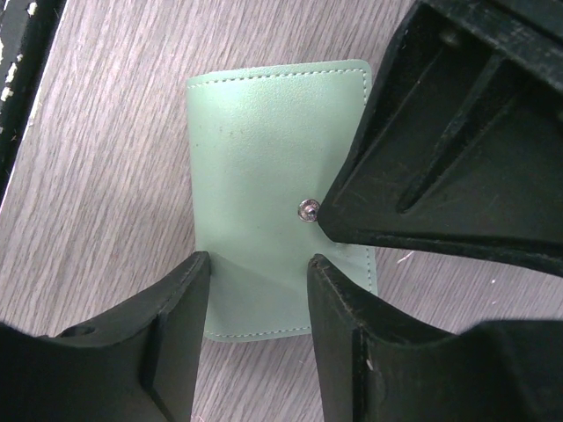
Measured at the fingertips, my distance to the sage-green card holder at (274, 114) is 56 millimeters.
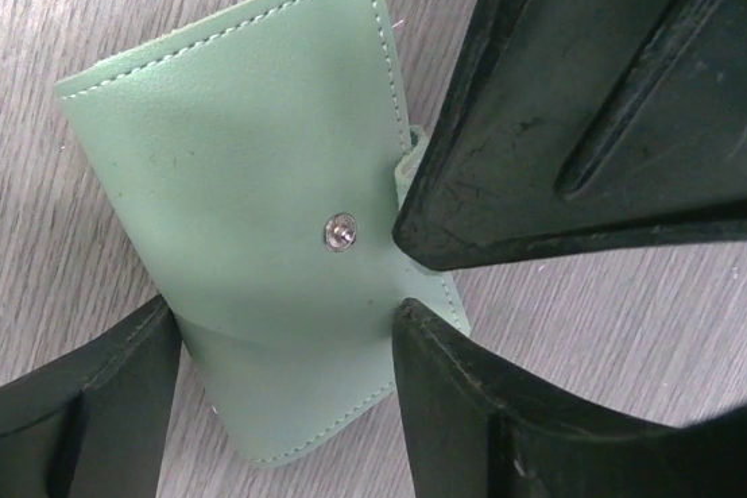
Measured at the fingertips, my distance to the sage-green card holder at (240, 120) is 52 millimeters.
